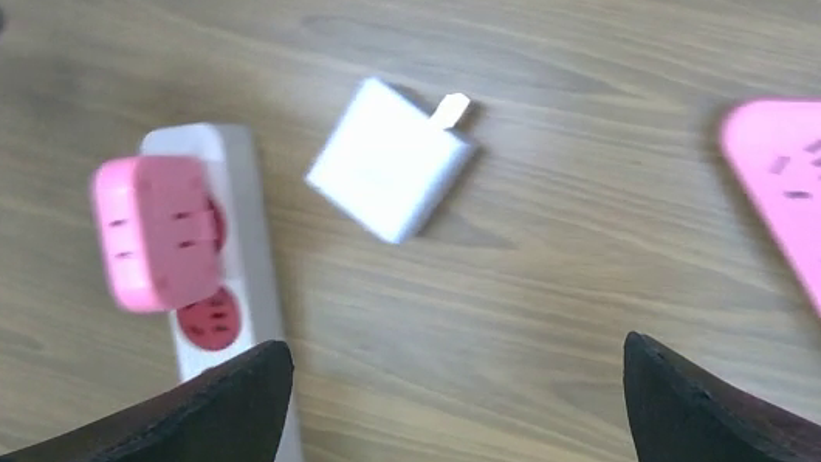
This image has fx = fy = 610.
If a divider were set up midway between the white adapter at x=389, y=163 and the pink plug, which compartment would the pink plug end up in, from the camera's view: right or left? Return JSON. -> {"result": "left"}
After rotating the image 360 degrees, does the pink plug appear to the left of the white adapter? Return JSON. -> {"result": "yes"}
